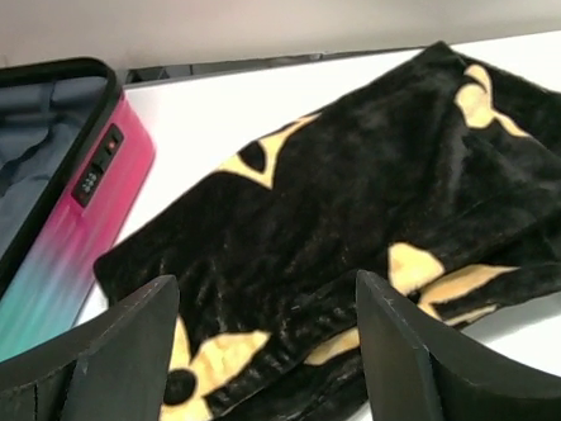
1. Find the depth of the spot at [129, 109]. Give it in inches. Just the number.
22.2
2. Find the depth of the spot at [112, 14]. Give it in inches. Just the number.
27.0
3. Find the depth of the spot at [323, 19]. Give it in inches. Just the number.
24.4
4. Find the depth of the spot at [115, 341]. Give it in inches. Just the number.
3.8
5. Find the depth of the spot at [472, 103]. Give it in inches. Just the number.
18.3
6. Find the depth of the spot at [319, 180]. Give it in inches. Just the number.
17.3
